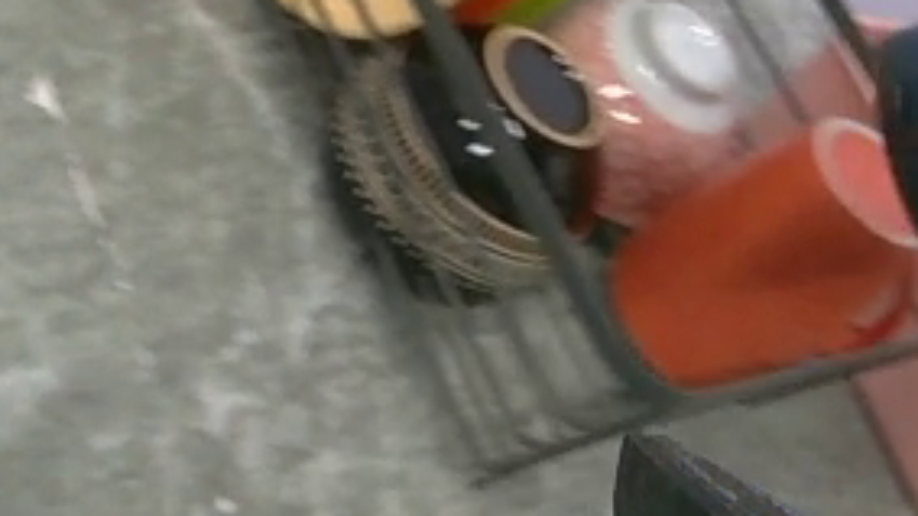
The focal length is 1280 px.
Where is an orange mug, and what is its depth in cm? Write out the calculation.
Location: (776, 264)
Edges: (729, 172), (800, 361)
Size in pixels = sqrt((800 - 729)^2 + (361 - 172)^2) = 202 px
Actual size ≈ 7.8 cm
Depth = focal length * actual size / size in pixels = 1280 * 7.8 / 202 = 49.4 cm
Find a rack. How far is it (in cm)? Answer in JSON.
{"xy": [540, 374], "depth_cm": 51.3}
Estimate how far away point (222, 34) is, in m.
0.517
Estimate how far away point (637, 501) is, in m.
0.139
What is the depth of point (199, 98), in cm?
49.3
